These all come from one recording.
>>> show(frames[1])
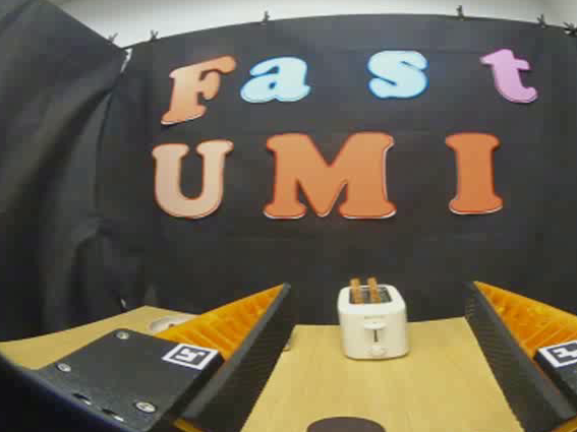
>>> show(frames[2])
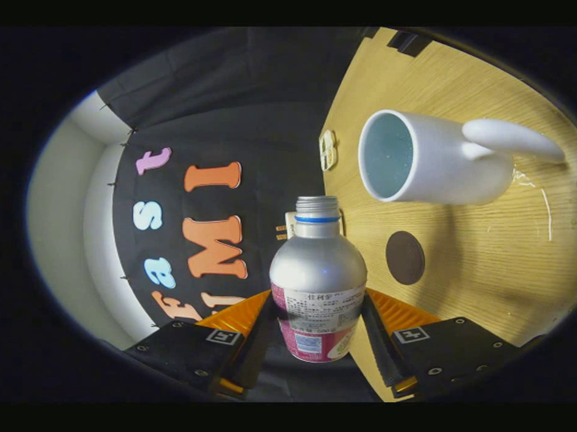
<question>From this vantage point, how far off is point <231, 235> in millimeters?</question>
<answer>About 965 mm.</answer>
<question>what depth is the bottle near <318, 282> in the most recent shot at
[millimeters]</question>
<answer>About 102 mm.</answer>
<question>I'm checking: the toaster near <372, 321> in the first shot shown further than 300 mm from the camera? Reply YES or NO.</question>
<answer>YES.</answer>
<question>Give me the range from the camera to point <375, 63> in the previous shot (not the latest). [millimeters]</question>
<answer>About 955 mm.</answer>
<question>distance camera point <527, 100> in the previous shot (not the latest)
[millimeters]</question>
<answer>About 858 mm.</answer>
